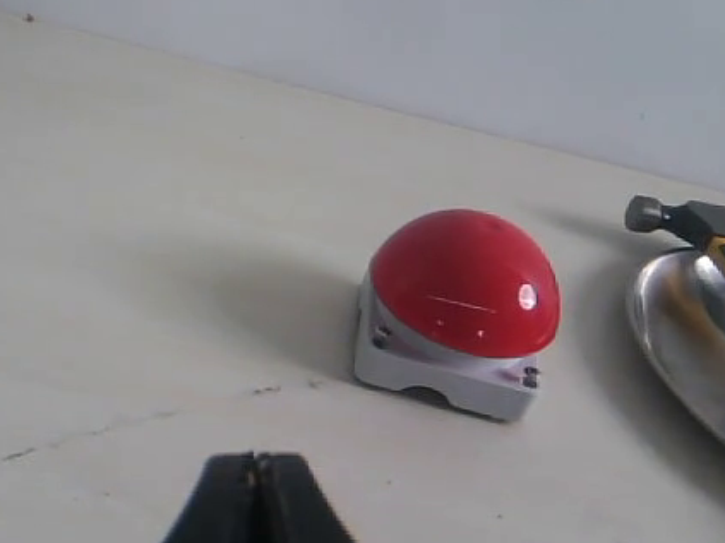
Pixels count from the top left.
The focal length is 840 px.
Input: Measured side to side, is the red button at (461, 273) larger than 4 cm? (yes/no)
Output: yes
